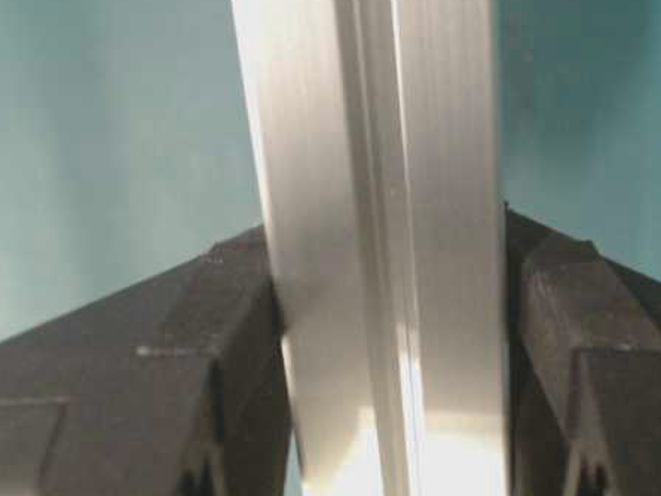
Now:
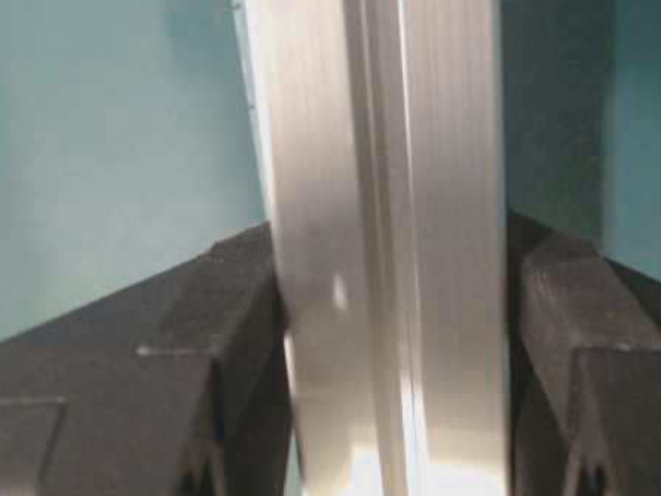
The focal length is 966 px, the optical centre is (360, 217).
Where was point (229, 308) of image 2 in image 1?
on the gripper
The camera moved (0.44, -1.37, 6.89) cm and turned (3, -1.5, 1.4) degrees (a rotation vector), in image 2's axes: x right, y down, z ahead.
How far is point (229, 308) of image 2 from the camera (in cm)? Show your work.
Same point in image 1: it moves with the camera, so can't triangulate
Depth ≈ 10.2 cm
